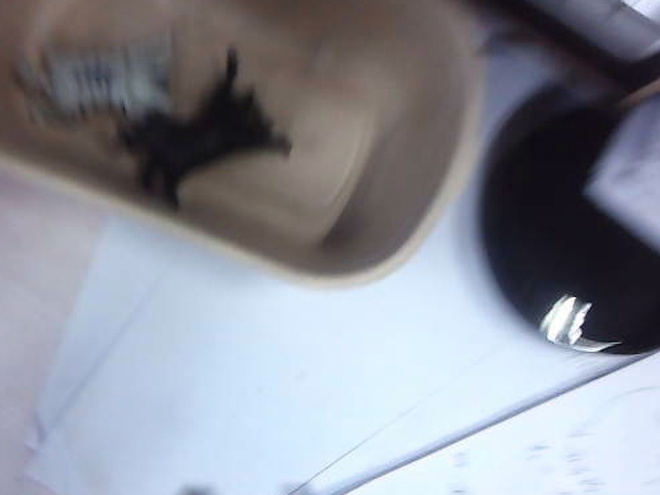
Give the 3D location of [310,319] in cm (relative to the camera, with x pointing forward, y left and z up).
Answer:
(24.7, 0.8, -2.9)

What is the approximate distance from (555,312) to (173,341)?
15.4cm

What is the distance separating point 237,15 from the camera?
245mm

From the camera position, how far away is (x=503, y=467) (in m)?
0.25

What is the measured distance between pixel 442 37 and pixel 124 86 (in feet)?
0.39

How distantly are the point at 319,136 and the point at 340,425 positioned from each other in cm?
11.9

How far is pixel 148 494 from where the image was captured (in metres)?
0.23

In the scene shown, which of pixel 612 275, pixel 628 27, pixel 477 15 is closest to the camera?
pixel 628 27

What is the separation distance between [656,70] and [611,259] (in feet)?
0.24

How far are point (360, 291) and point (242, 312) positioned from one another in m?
0.05

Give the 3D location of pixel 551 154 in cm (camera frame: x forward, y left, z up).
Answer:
(24.4, -8.8, 3.7)

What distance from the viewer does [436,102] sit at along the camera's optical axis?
0.22m

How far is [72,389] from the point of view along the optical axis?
0.23 m

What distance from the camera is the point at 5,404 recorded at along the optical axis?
23.2 cm

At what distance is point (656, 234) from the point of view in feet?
0.71

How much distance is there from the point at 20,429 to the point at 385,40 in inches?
8.10

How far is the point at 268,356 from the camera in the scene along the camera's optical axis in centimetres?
24.4

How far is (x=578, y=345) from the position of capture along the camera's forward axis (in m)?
0.25

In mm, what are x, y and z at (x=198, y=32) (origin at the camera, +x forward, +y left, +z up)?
(246, 53, 87)

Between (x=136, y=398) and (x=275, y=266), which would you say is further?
(x=136, y=398)

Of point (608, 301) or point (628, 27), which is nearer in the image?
point (628, 27)

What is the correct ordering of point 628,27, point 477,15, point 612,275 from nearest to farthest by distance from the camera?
point 628,27, point 477,15, point 612,275

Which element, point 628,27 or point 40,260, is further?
point 40,260
